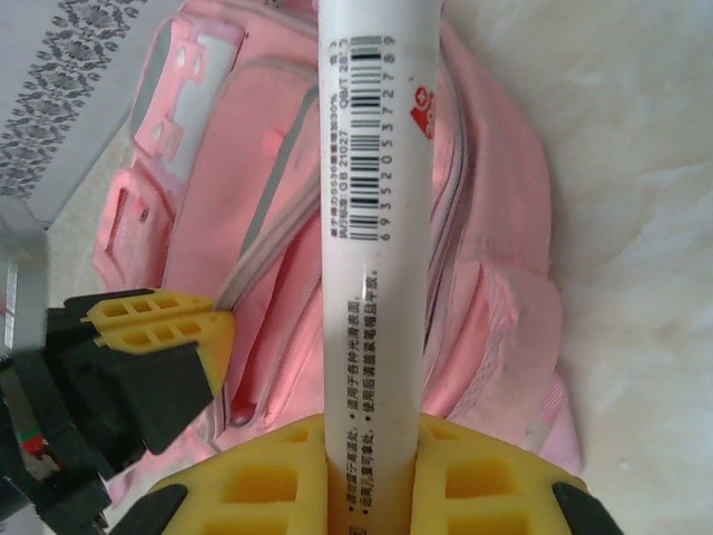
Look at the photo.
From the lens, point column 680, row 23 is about 7 inches away.
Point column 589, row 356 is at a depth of 8 inches.
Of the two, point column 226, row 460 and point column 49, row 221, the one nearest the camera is point column 226, row 460.
